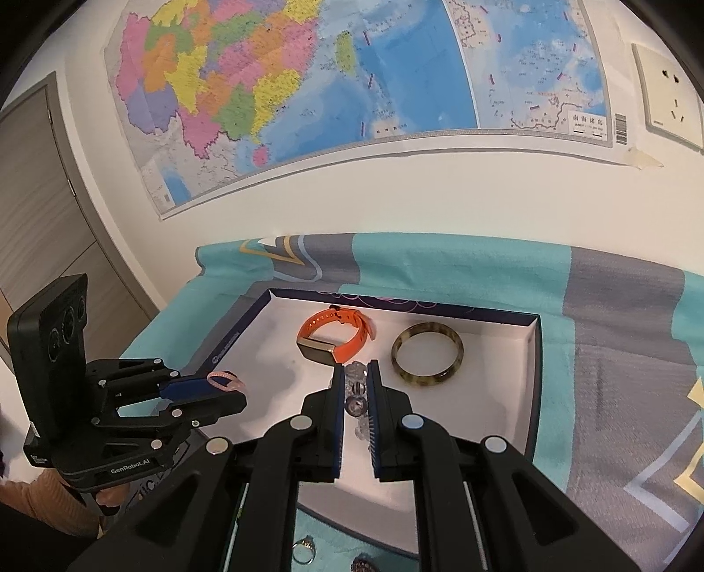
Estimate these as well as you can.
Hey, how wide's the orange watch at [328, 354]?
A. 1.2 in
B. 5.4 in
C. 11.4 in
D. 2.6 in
D.
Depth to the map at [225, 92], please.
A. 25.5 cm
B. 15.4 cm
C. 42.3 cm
A.
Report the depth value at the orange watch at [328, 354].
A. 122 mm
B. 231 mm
B.
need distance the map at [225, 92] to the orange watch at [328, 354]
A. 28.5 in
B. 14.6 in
B.
